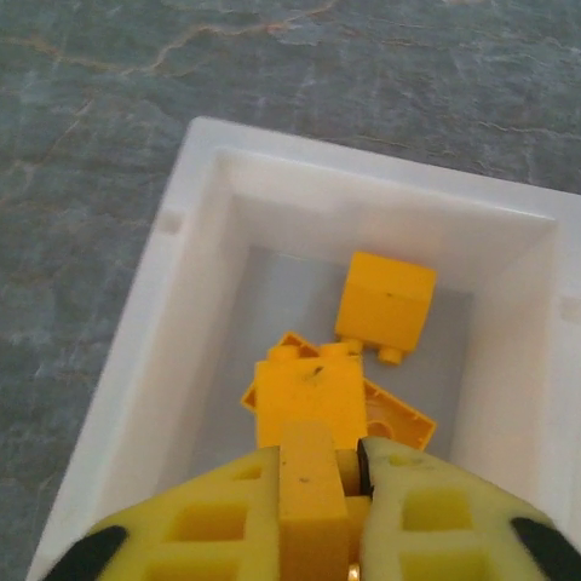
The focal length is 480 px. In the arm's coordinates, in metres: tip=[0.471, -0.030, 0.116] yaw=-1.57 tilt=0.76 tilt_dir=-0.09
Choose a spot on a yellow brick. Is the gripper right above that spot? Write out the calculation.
Yellow brick: pixel (309, 407)
Going straight down, the gripper lands at: (331, 467)
Gap right in the image: about -0.004 m
Gap up in the image: about 0.015 m
Image right, in the arm's axes = (cos(yaw), sin(yaw)) = (cos(-1.57), sin(-1.57)) = (0.001, -1.000)
Image up, in the arm's axes = (-sin(yaw), cos(yaw)) = (1.000, 0.001)
Move = gap right * image right + gap up * image up = -0.004 * (0.001, -1.000) + 0.015 * (1.000, 0.001) = (0.015, 0.004) m
Goal = tip + move = (0.471, -0.030) + (0.015, 0.004) = (0.486, -0.026) m
Length of the move = sqrt(0.015^2 + 0.004^2) = 0.016 m
Lined up (within 0.02 m)? 0.016 < 0.02, so yes
